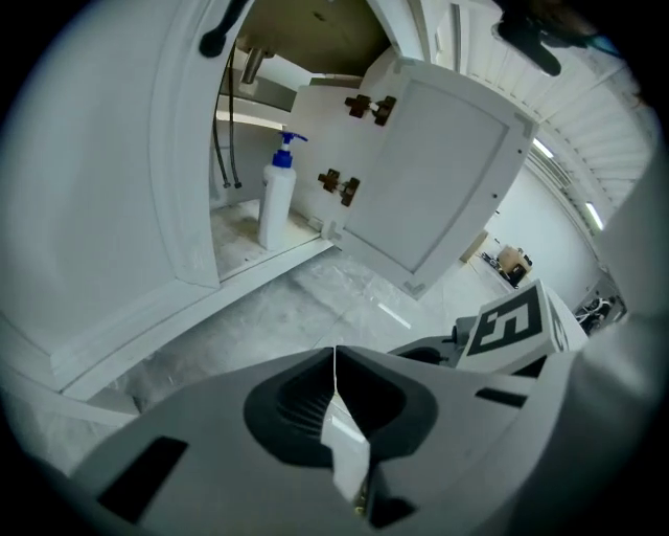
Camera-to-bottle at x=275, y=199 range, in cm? 21.9 centimeters
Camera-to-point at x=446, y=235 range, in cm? 25.5 centimeters
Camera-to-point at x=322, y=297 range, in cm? 51.9 centimeters
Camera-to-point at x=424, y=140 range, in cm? 20.6 centimeters
